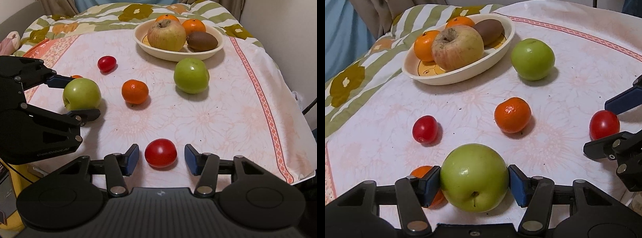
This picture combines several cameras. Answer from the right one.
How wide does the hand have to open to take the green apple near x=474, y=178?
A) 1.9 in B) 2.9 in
A) 1.9 in
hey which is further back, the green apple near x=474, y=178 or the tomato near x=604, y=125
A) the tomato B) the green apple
A) the tomato
